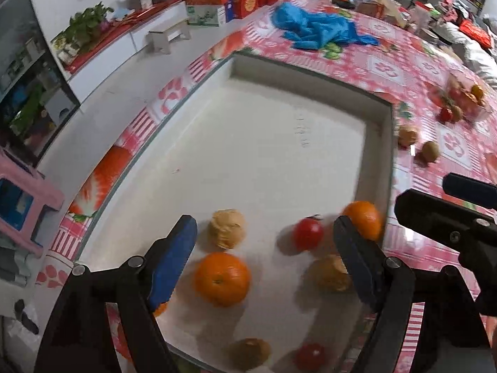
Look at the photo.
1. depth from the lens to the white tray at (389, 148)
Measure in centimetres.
Depth: 19.1 cm.
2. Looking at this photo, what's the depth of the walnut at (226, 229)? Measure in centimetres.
I'd say 14.3 cm.
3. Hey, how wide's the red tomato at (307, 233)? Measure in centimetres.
That'd be about 2.6 cm.
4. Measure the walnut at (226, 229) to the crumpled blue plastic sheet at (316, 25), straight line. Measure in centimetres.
37.7 cm
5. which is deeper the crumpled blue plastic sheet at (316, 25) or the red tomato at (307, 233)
Farther: the crumpled blue plastic sheet
